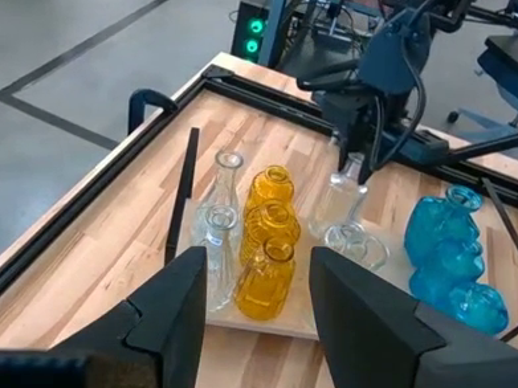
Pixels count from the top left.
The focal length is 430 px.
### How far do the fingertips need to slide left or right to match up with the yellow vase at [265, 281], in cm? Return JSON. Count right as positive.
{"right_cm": 3.5}

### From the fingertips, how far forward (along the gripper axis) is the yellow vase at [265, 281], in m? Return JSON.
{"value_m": 0.337}

